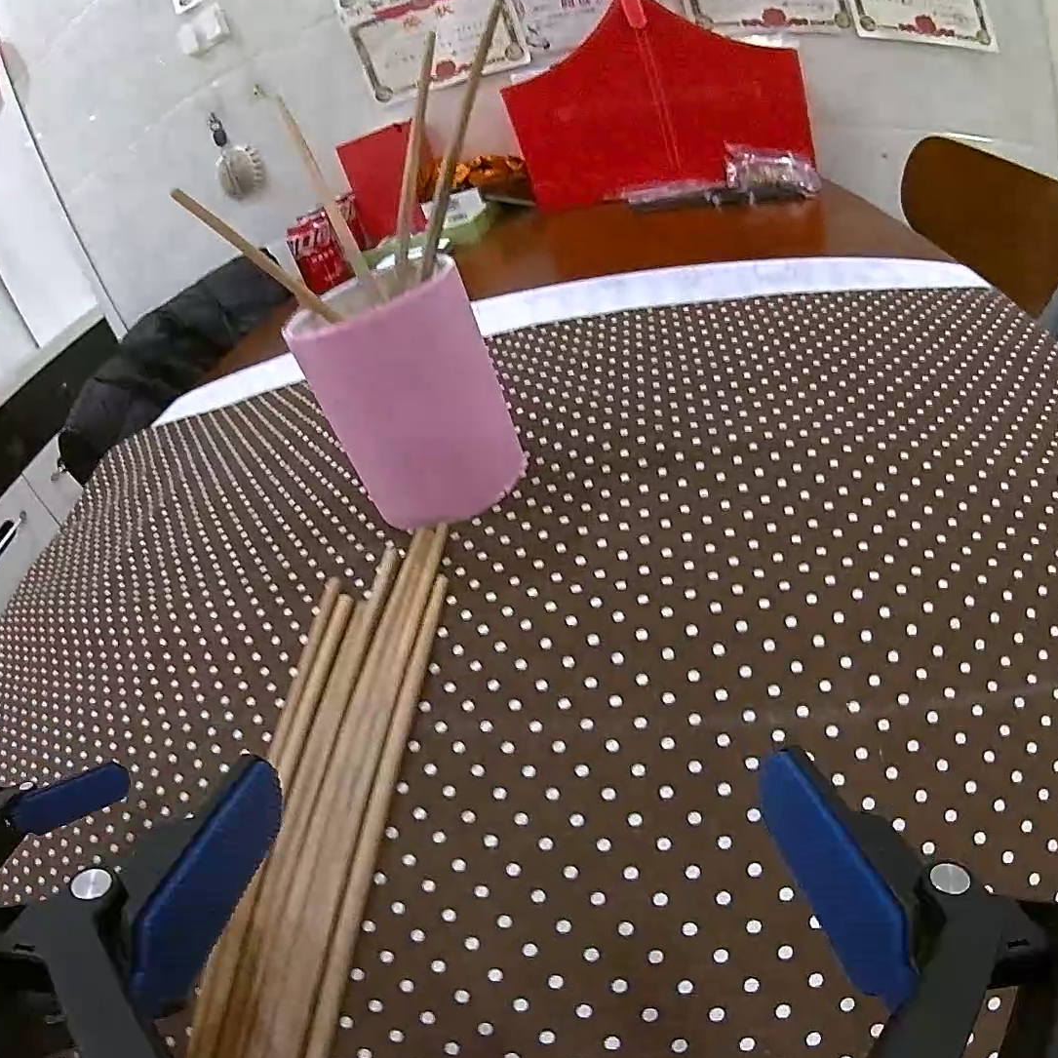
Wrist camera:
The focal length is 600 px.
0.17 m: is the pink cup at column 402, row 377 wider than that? no
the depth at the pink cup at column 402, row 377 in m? 0.226 m
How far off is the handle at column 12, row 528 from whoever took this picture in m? 0.905 m
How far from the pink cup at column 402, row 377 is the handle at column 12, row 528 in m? 1.207 m
